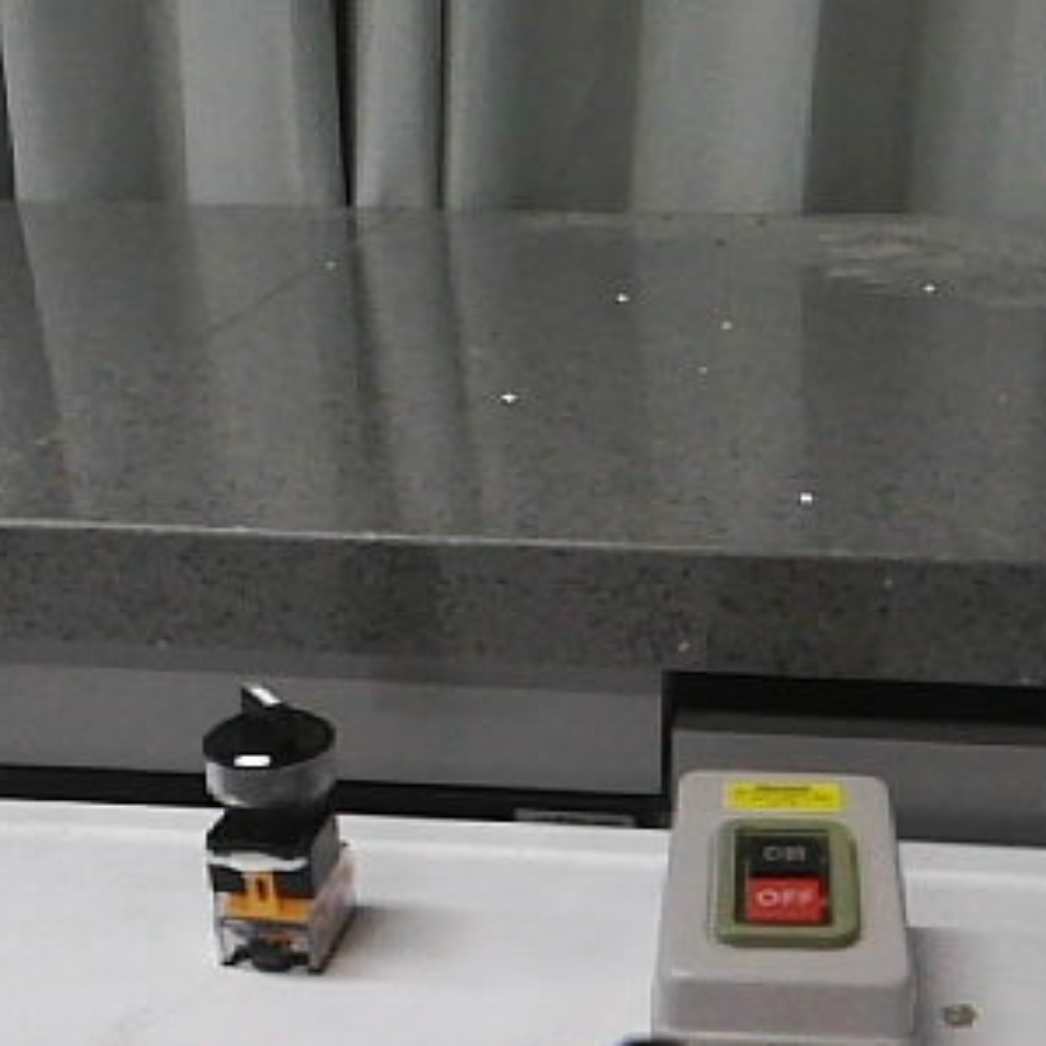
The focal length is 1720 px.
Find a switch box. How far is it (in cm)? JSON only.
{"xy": [785, 960], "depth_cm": 38.4}
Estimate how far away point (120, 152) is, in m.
1.125
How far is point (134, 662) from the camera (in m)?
0.538
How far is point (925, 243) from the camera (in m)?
0.970
